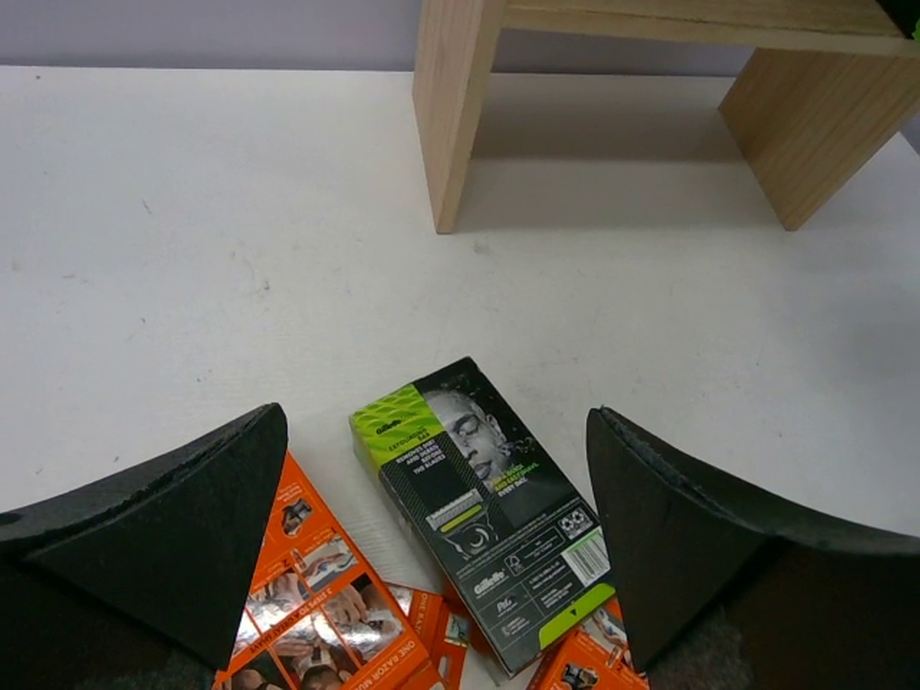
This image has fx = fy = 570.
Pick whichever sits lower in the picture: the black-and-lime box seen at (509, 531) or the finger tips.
The black-and-lime box seen at (509, 531) is lower in the picture.
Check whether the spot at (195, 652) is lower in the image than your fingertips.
Yes.
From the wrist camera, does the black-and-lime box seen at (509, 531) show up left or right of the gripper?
It's right for the black-and-lime box seen at (509, 531).
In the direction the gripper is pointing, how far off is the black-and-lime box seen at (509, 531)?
Roughly 1.8 inches ahead of the tips.
